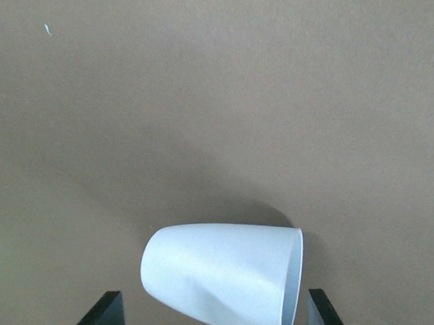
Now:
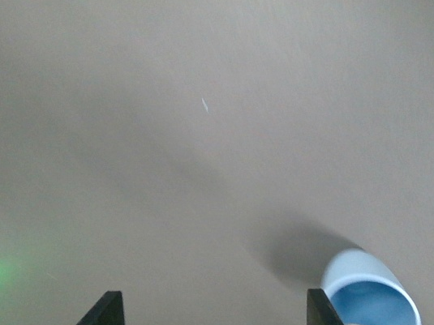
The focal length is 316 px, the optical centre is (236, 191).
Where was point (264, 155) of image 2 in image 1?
[144, 88]
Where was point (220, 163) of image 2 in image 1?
[90, 113]
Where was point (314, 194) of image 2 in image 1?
[224, 135]
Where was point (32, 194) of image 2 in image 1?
out of view
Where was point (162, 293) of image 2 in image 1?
[74, 297]
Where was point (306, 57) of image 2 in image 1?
out of view
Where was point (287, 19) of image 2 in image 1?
out of view
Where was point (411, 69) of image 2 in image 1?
out of view
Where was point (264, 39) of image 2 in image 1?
out of view
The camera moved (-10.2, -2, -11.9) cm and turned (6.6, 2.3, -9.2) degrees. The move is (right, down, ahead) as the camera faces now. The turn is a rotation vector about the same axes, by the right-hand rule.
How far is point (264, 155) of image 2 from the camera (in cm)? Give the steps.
In image 1: (144, 88)
Lens distortion: small
Without the rotation = (144, 88) rotated by (-6.6, -2.3, 9.2) degrees = (148, 112)
Shift in x = 148 - 264 = -116 px
Pixels from centre = 148 - 236 = -88 px
Depth = (focal length * move right - pixels from centre * move ahead) / shift = (316 * (-10.2) - (-88) * (-11.9)) / (-116) = (-3223.2 - 1047.2) / (-116) = -4270.4 / (-116) = 36.8 cm
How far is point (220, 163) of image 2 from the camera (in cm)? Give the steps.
In image 1: (90, 113)
Lens distortion: small
Without the rotation = (90, 113) rotated by (-6.6, -2.3, 9.2) degrees = (90, 127)
Shift in x = 90 - 220 = -130 px
Pixels from centre = 90 - 236 = -146 px
Depth = (focal length * move right - pixels from centre * move ahead) / shift = (316 * (-10.2) - (-146) * (-11.9)) / (-130) = (-3223.2 - 1737.4) / (-130) = -4960.6 / (-130) = 38.2 cm
